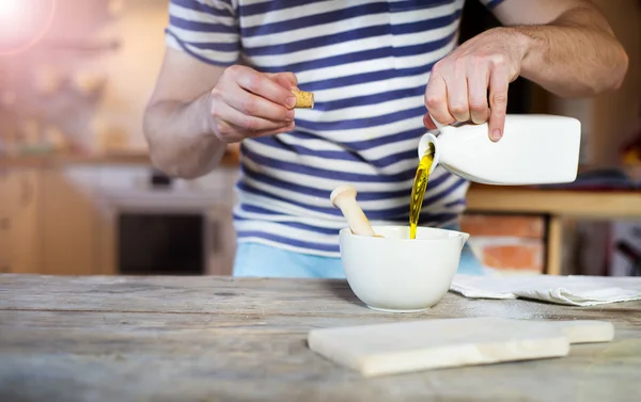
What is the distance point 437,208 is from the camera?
130 centimetres

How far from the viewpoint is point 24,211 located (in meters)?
3.50

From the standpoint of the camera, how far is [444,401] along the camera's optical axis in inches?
20.2

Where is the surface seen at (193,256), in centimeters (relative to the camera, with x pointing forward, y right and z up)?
(354, -64, -28)

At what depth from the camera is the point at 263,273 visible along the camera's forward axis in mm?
1239

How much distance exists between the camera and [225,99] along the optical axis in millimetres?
977

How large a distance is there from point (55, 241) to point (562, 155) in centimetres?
327

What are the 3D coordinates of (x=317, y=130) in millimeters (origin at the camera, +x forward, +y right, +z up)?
(1250, -5, 127)

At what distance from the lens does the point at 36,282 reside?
0.97 metres

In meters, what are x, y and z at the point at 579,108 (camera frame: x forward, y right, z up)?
(4.32, 1.61, 0.58)

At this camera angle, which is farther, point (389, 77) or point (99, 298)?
point (389, 77)

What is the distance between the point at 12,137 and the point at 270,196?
3.44 metres

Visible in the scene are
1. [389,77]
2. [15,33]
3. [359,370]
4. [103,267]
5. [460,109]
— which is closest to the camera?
[359,370]

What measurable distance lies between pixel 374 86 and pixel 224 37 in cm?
31

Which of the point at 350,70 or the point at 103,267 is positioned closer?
the point at 350,70

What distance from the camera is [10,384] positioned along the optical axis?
0.54m

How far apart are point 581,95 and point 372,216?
1.49ft

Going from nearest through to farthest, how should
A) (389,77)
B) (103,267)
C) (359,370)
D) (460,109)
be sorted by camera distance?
(359,370), (460,109), (389,77), (103,267)

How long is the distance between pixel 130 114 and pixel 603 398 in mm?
4005

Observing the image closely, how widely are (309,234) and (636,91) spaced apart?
3.58m

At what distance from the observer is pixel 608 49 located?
1205 mm

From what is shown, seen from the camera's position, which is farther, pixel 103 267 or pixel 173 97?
pixel 103 267

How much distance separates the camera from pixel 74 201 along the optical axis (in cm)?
360
